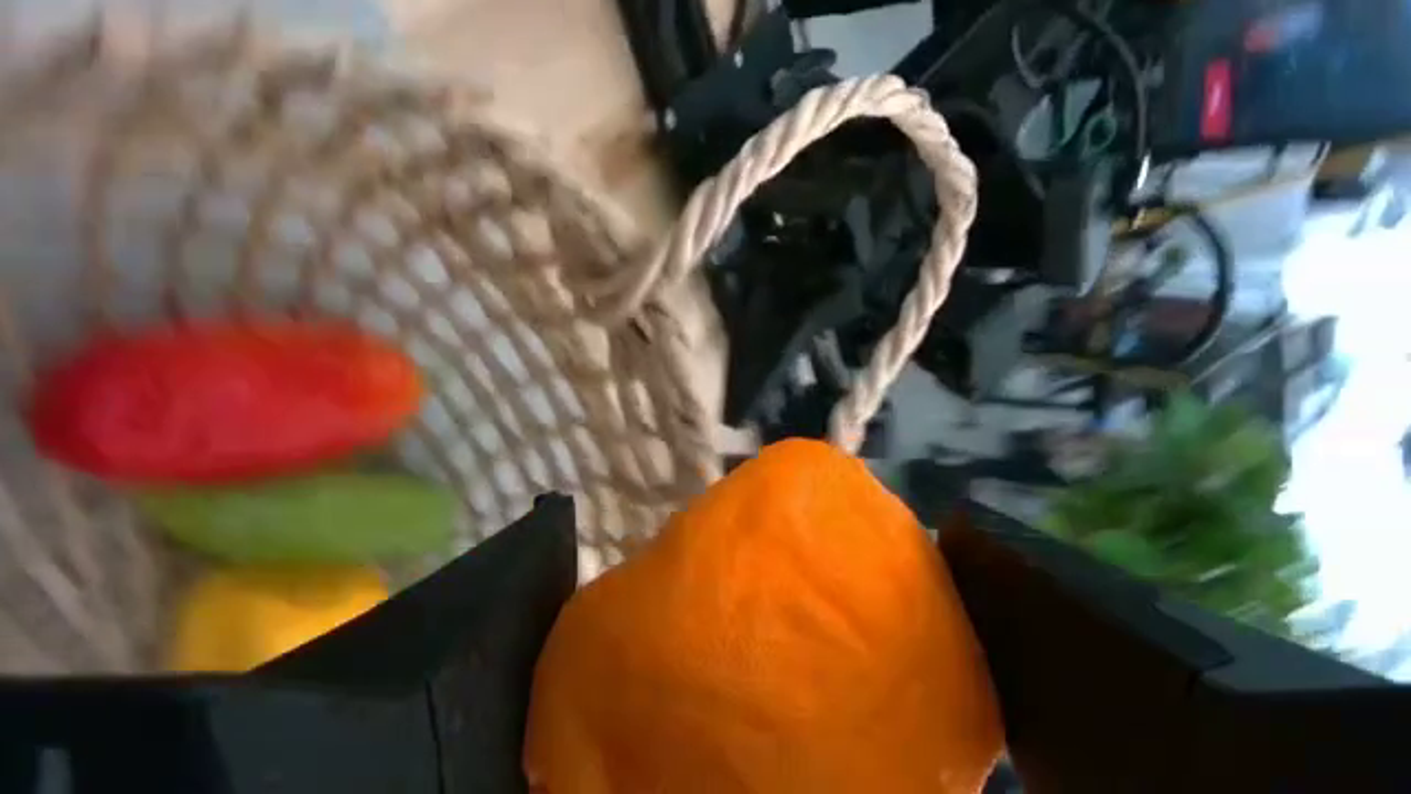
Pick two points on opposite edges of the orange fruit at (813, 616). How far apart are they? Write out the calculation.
True size ~ 5.0 cm
Edge pixels: (558, 616), (966, 616)
Size in the image = 966 - 558 = 408 px
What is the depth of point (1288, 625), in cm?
38.9
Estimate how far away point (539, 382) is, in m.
0.309
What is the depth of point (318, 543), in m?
0.281
